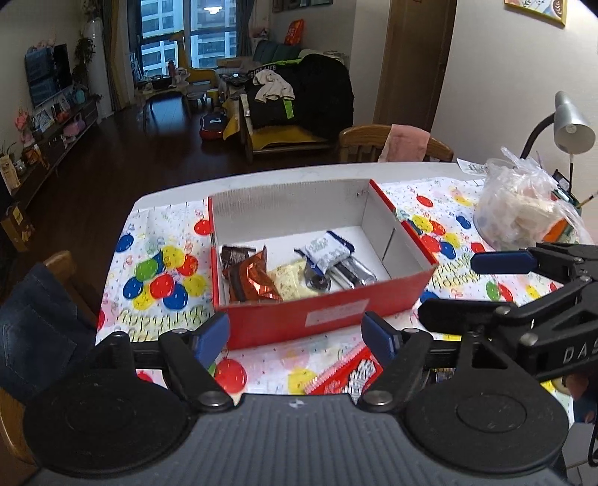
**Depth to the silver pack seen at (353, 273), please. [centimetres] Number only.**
43.4

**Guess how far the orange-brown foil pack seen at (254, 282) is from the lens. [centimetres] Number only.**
37.0

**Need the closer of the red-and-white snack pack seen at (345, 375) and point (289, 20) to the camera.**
red-and-white snack pack seen at (345, 375)

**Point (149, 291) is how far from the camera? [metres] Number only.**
0.410

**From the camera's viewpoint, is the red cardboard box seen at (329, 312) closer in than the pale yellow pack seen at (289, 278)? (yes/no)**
Yes

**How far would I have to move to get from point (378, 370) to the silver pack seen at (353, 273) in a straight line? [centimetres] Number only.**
16.7

